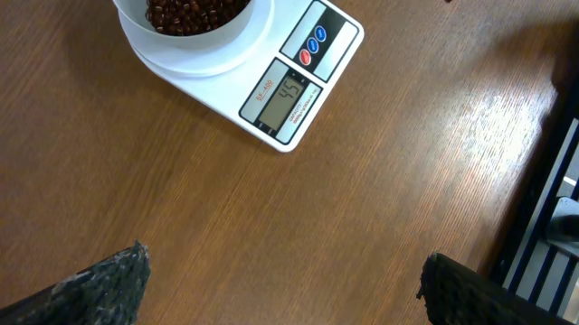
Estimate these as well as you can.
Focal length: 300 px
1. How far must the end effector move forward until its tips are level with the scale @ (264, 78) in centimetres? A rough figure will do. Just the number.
21
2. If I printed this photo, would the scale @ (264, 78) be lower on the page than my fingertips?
no
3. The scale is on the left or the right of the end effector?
left
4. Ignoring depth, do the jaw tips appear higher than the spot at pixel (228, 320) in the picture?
yes
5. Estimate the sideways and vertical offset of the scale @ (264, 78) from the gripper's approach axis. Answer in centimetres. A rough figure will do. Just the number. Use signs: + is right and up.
-2, 2
